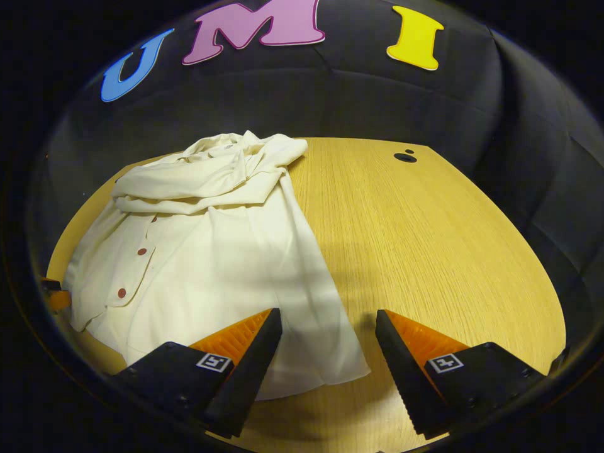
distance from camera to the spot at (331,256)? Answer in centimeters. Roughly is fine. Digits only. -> 19
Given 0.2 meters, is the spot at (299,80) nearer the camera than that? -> no
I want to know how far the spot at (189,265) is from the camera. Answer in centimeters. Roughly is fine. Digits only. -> 18
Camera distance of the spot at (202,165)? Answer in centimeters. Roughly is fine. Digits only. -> 34
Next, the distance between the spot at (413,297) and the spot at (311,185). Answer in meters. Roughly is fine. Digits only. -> 0.23
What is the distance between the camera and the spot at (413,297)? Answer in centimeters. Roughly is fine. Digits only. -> 15
